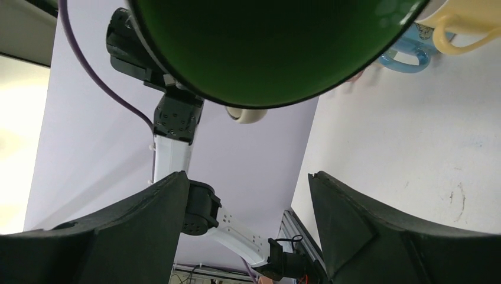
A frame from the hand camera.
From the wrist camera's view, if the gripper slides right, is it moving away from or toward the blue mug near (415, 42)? toward
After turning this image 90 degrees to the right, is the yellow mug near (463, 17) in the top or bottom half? bottom
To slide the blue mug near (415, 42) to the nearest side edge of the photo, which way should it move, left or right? right
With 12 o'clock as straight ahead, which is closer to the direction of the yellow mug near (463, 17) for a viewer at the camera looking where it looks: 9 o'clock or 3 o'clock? 3 o'clock
